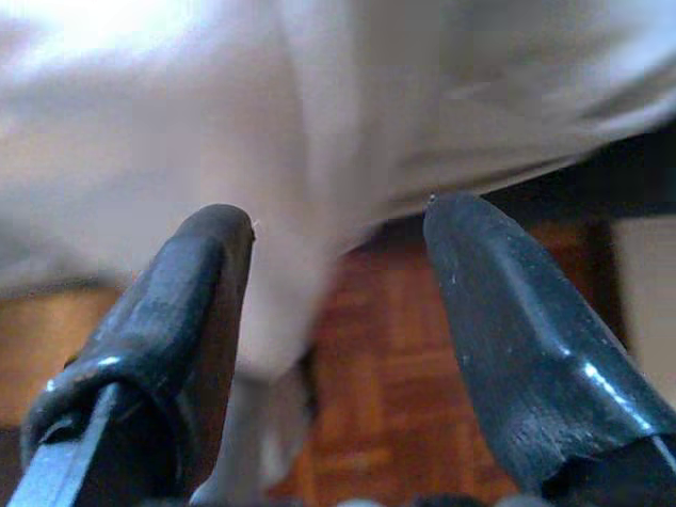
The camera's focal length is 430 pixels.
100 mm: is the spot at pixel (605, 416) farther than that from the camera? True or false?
false

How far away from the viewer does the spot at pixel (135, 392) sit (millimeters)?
about 56 mm

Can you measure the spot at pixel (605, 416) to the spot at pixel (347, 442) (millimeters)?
about 868 mm

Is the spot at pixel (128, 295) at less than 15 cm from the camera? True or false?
true

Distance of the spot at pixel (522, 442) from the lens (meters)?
about 0.06 m

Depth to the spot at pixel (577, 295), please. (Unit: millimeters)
about 62 mm

